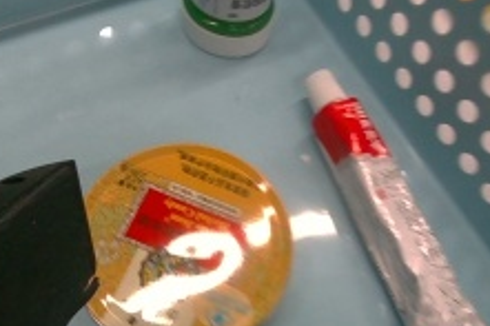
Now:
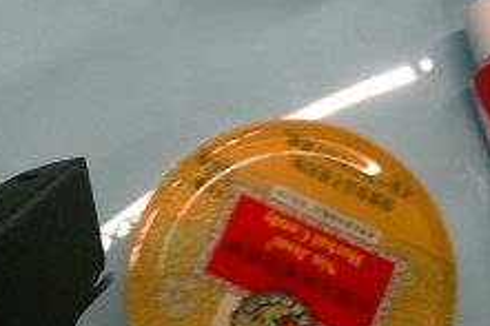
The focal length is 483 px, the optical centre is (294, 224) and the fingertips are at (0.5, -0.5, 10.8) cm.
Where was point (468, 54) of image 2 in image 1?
[309, 109]
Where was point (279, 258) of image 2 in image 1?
[174, 227]
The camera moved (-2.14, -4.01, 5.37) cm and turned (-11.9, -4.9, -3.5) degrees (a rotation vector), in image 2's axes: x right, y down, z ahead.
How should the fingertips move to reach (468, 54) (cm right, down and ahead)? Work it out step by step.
In image 1: (309, 109)
Lens distortion: small
Without the rotation = (309, 109) rotated by (11.9, 4.9, 3.5) degrees = (364, -3)
Parallax in x = 364 - 468 = -104 px
Pixels from centre = 364 - 294 = 70 px
Depth = (focal length * move right - pixels from centre * move ahead) / parallax = (483 * (-2.14) - 70 * 5.37) / (-104) = (-1033.62 - 375.9) / (-104) = -1409.52 / (-104) = 13.6 cm
Right of the camera = (x - centre x) * depth / focal length = (468 - 294) * 13.6 / 483 = 4.9 cm
Down from the camera = (y - centre y) * depth / focal length = (54 - 224) * 13.6 / 483 = -4.8 cm
Offset = (right, down, depth) - fingertips = (4.9, -4.8, 13.6) - (0.5, -0.5, 10.8) = (4.4, -4.3, 2.8) cm
Is that point where the fingertips would close? no
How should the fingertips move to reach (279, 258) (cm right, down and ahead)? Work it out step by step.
In image 1: (174, 227)
Lens distortion: small
Without the rotation = (174, 227) rotated by (11.9, 4.9, 3.5) degrees = (218, 120)
Parallax in y = 120 - 258 = -138 px
Pixels from centre = 120 - 224 = -104 px
Depth = (focal length * move down - pixels from centre * move ahead) / parallax = (483 * (-4.01) - (-104) * 5.37) / (-138) = (-1936.83 - (-558.48)) / (-138) = -1378.35 / (-138) = 10.0 cm
Right of the camera = (x - centre x) * depth / focal length = (279 - 294) * 10.0 / 483 = -0.3 cm
Down from the camera = (y - centre y) * depth / focal length = (258 - 224) * 10.0 / 483 = 0.7 cm
Offset = (right, down, depth) - fingertips = (-0.3, 0.7, 10.0) - (0.5, -0.5, 10.8) = (-0.8, 1.2, -0.8) cm
Is that point where the fingertips would close? yes
